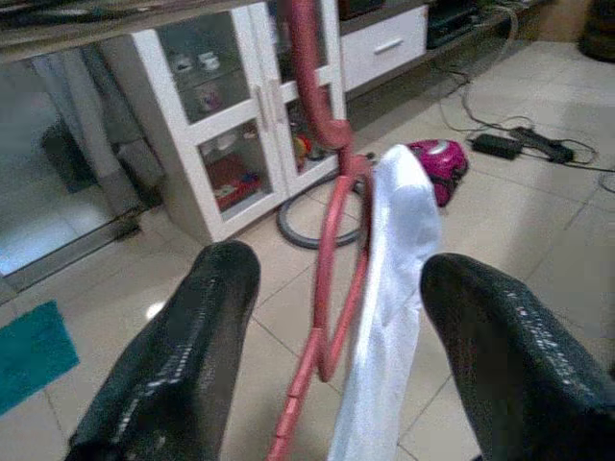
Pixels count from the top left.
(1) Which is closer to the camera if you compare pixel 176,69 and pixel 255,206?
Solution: Closer: pixel 176,69
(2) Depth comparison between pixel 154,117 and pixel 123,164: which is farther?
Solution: It would be pixel 123,164.
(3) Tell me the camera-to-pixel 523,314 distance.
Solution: The depth is 6.8 cm.
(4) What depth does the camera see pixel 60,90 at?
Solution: It's roughly 110.3 cm from the lens.
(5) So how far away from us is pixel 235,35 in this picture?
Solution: 106.3 cm.
